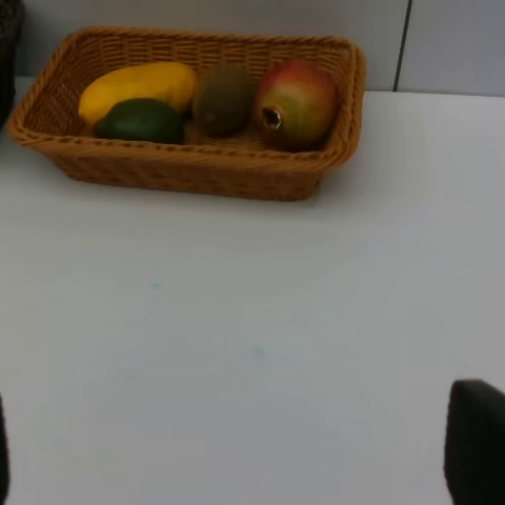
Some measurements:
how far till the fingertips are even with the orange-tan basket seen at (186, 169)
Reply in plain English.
The fingertips would draw level with the orange-tan basket seen at (186, 169) after a forward move of 16.8 in.
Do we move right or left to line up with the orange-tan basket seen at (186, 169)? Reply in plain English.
Relative to the gripper, the orange-tan basket seen at (186, 169) is on the left.
